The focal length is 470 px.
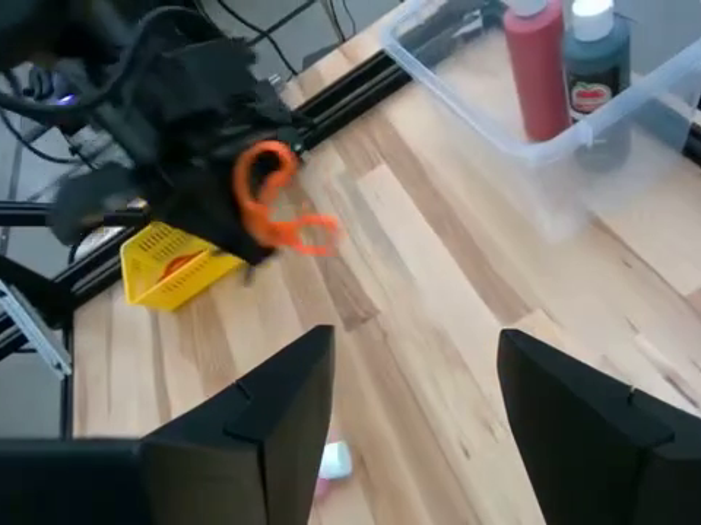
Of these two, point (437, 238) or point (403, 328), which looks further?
point (437, 238)

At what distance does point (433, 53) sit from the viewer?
19.72 inches

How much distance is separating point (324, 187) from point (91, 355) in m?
0.38

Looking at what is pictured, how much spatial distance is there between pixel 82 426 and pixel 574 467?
2.120 feet

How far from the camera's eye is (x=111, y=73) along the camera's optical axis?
284mm

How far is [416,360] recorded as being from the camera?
437mm

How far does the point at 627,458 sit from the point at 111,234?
0.79m

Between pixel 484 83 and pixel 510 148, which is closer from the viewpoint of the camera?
pixel 510 148

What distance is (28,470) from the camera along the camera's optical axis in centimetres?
3.6

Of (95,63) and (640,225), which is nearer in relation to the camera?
(95,63)

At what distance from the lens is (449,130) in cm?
56.8

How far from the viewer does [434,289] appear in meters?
0.47

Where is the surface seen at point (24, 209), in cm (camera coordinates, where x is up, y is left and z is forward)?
(6.4, 39.4, 59.1)

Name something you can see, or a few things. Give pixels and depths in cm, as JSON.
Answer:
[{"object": "scissors", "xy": [260, 222], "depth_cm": 32.0}]

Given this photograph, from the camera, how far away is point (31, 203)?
603 millimetres

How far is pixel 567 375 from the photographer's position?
77mm

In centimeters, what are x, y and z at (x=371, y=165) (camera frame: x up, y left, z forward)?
(12.2, -2.7, 59.6)

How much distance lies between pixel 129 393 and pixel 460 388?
0.40 m
